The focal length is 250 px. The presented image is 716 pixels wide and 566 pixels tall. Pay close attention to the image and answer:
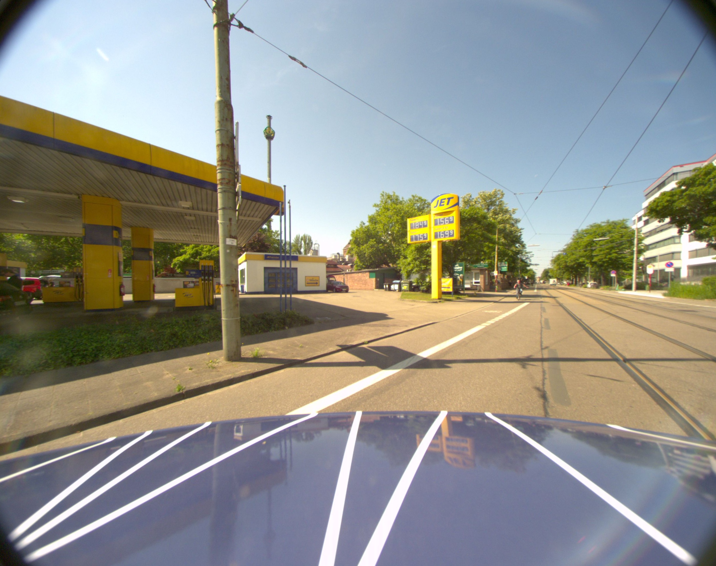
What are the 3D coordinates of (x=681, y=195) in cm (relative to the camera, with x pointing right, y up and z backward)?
(2230, 625, -1738)

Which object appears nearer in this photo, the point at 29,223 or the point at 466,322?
the point at 466,322

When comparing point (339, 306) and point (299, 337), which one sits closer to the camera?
point (299, 337)

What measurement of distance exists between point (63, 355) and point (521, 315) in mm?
15846

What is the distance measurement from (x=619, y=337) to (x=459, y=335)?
4.55 metres

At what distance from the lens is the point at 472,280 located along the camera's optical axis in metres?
37.4

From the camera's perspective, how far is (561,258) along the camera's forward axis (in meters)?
70.5

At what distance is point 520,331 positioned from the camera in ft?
27.9

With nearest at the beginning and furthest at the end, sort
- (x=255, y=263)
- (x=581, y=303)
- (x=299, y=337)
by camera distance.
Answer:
1. (x=299, y=337)
2. (x=581, y=303)
3. (x=255, y=263)

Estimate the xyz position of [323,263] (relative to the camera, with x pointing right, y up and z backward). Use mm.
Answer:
(-4442, 2766, -31111)

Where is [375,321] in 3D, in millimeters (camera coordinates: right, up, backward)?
(706, -1502, -10793)

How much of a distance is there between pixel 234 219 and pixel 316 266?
26126mm

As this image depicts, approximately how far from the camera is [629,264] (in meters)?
40.8

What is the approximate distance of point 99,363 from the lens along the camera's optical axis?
4877 mm

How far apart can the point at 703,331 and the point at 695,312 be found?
7685 millimetres

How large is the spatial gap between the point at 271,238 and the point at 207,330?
158 feet

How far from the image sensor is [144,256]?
1572 cm

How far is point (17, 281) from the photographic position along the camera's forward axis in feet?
27.2

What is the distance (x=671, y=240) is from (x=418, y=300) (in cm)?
6488

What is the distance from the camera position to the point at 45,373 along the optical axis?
4.41 m

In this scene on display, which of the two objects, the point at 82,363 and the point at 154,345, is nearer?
the point at 82,363

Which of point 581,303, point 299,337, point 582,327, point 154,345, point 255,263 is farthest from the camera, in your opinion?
point 255,263

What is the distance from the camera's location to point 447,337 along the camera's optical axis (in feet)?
26.1
